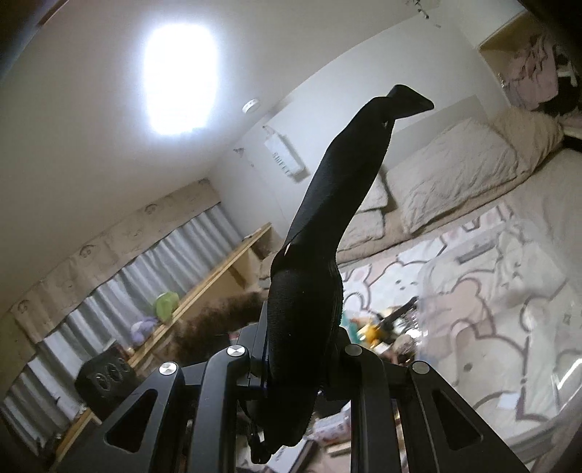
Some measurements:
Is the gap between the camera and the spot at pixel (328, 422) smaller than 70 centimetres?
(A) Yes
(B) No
(A) Yes

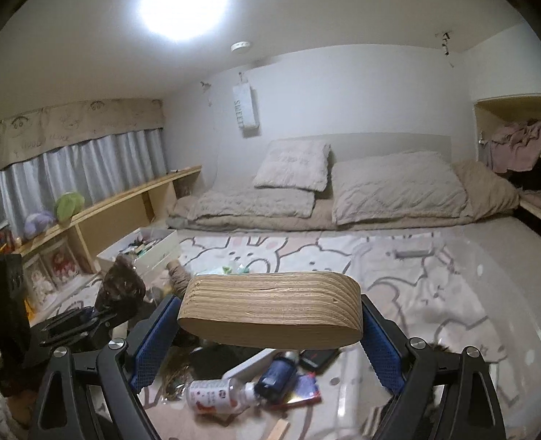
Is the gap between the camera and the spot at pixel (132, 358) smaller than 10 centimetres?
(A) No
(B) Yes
(B) Yes

